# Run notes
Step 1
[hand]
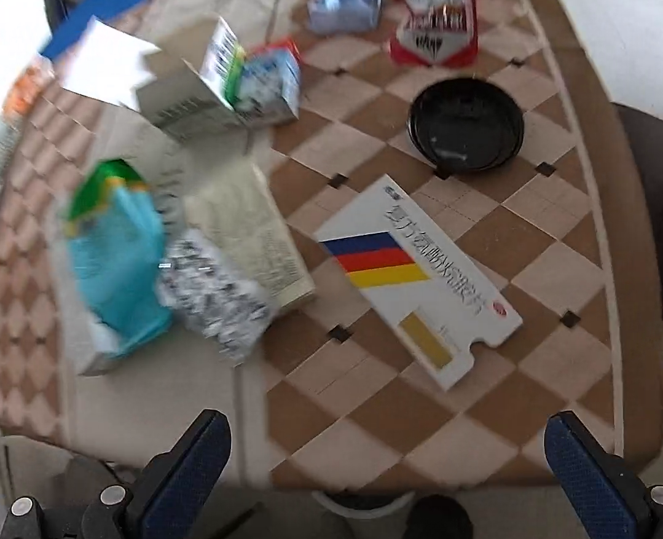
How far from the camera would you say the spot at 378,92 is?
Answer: 301 mm
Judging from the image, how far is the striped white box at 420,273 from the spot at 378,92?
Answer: 166 mm
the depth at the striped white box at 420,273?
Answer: 250 mm
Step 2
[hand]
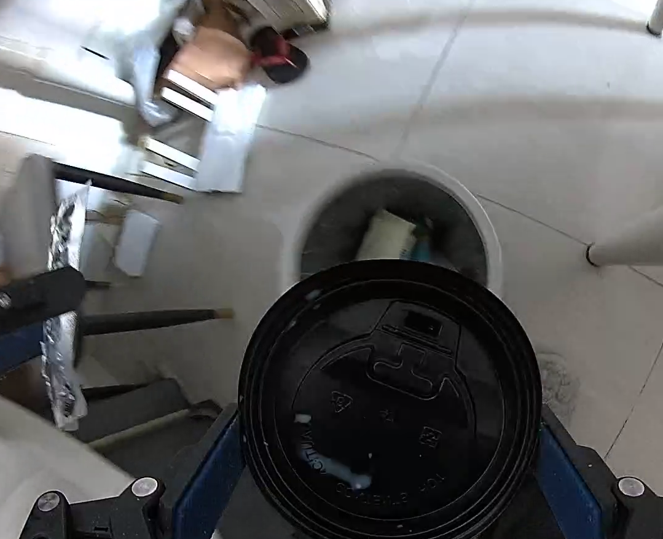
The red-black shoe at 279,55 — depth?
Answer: 765 mm
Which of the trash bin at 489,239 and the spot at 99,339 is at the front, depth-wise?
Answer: the trash bin at 489,239
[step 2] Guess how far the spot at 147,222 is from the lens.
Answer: 937 mm
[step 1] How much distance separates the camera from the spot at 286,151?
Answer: 310 mm
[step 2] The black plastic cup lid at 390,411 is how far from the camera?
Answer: 98 mm
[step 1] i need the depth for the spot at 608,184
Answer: 227 mm
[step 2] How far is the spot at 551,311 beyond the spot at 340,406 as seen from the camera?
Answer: 454 mm
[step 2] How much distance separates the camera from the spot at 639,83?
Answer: 493 mm
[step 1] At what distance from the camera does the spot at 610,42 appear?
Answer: 982 mm
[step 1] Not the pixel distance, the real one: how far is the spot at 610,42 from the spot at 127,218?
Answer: 1663 mm
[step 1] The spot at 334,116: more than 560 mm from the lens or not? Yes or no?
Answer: no
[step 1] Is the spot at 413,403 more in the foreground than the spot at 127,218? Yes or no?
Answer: yes
